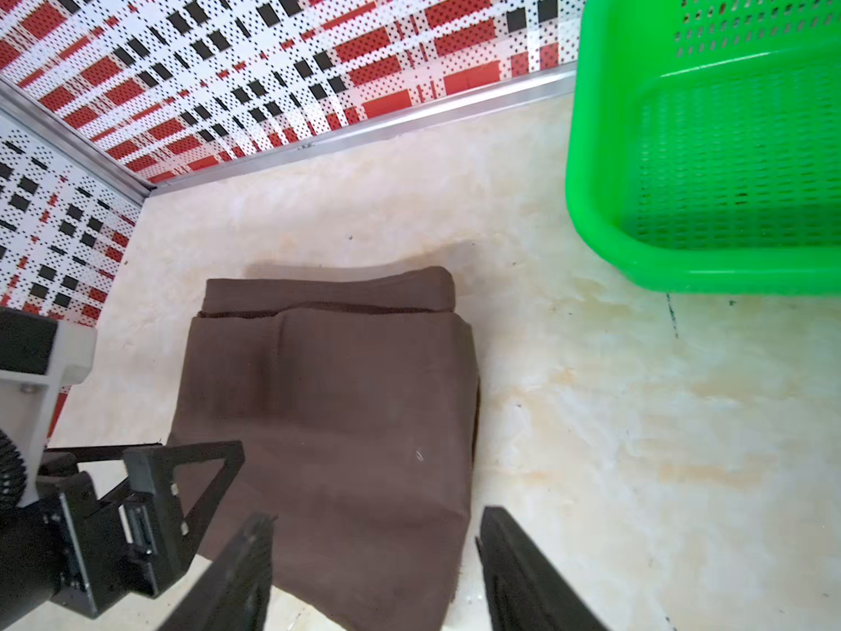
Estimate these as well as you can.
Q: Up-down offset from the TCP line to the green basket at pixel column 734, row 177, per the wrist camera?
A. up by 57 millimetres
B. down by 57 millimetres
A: A. up by 57 millimetres
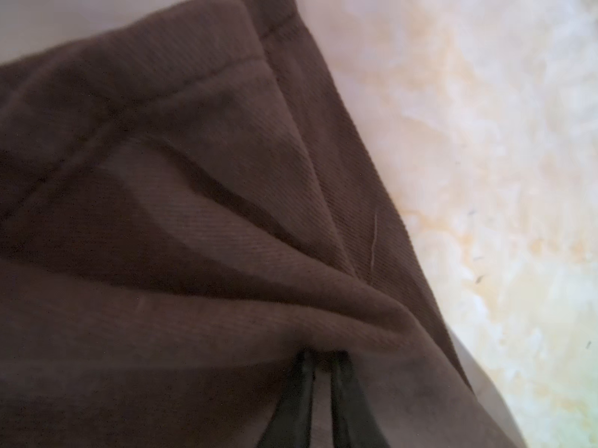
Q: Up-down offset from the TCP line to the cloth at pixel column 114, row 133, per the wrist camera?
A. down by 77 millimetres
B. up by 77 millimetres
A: B. up by 77 millimetres
